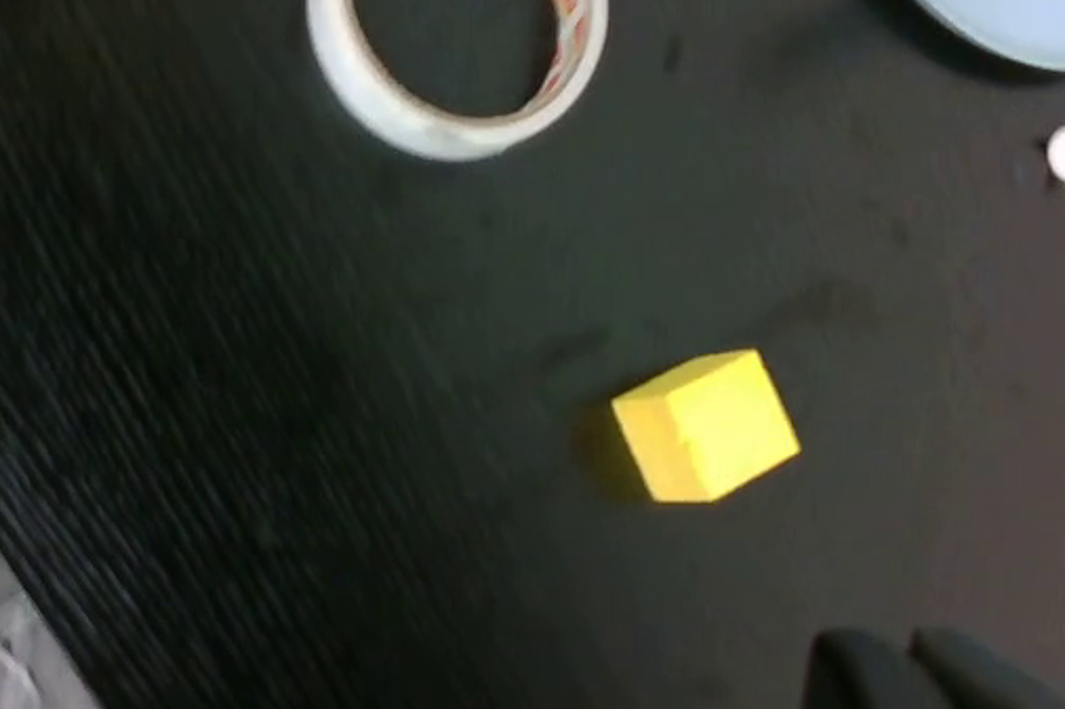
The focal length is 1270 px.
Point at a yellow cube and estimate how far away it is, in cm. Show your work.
Position in the image: (706, 423)
Edges: (635, 462), (776, 396)
Size in the image = sqrt((776 - 635)**2 + (462 - 396)**2) = 156 px
Physical size ~ 4.7 cm
Depth = focal length * physical size / size in the image = 1270 * 4.7 / 156 = 38.3 cm
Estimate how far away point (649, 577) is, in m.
0.41
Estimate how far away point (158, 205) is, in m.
0.36
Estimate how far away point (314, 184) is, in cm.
38.1
